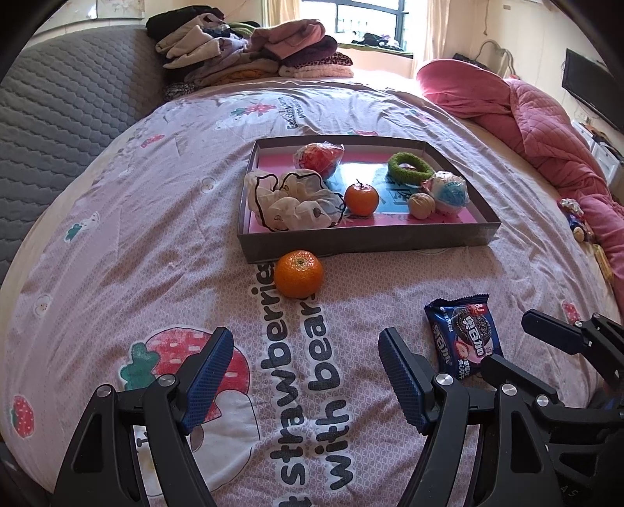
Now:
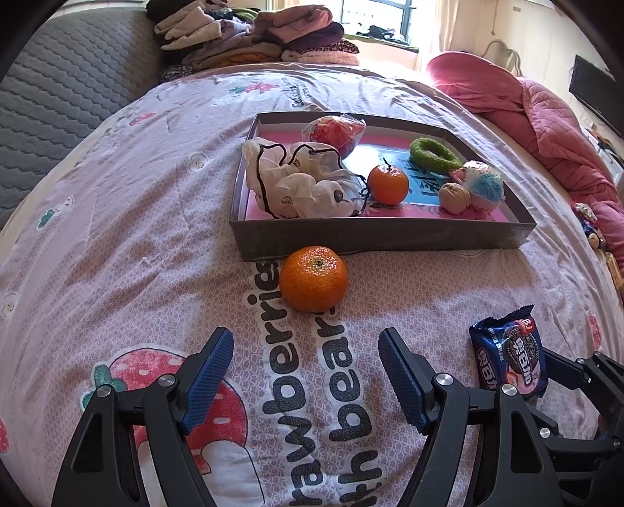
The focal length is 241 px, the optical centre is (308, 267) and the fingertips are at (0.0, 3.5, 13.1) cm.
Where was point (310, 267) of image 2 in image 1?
[294, 265]
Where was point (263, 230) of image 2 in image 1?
[262, 240]
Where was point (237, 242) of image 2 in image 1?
[243, 250]
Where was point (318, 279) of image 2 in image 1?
[299, 273]
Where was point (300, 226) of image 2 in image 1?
[290, 236]
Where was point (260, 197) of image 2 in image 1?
[259, 217]
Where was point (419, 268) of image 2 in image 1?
[384, 265]
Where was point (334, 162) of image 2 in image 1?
[317, 184]
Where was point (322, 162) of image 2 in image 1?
[307, 185]
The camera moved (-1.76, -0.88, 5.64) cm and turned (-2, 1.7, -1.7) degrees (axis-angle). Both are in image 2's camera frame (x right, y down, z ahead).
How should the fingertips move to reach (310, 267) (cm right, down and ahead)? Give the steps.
Match in image 1: (294, 265)
Lens distortion: small
Corrected for the turn = (294, 265) rotated by (2, -1.7, 1.7) degrees = (287, 256)
Parallax in x = 287 - 310 = -23 px
Pixels from centre = 287 - 308 = -21 px
Depth = (focal length * move right - pixels from centre * move ahead) / parallax = (241 * (-1.76) - (-21) * 5.64) / (-23) = (-424.16 - (-118.44)) / (-23) = -305.72 / (-23) = 13.3 cm
Right of the camera = (x - centre x) * depth / focal length = (310 - 308) * 13.3 / 241 = 0.1 cm
Down from the camera = (y - centre y) * depth / focal length = (267 - 267) * 13.3 / 241 = 0.0 cm
From the fingertips = (right, down, depth) - fingertips = (0.1, 0.0, 13.3) - (0.0, 3.5, 13.1) = (0.1, -3.5, 0.2) cm
Would closing now pinch that exact spot? no
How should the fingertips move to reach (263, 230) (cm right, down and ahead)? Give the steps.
Match in image 1: (262, 240)
Lens distortion: small
Corrected for the turn = (262, 240) rotated by (2, -1.7, 1.7) degrees = (255, 230)
Parallax in x = 255 - 263 = -8 px, too small to triangulate
Depth ~ 15.2 cm
Right of the camera = (x - centre x) * depth / focal length = (263 - 308) * 15.2 / 241 = -2.8 cm
Down from the camera = (y - centre y) * depth / focal length = (230 - 267) * 15.2 / 241 = -2.3 cm
From the fingertips = (right, down, depth) - fingertips = (-2.8, -2.3, 15.2) - (0.0, 3.5, 13.1) = (-2.8, -5.8, 2.1) cm
Would closing now pinch that exact spot? no
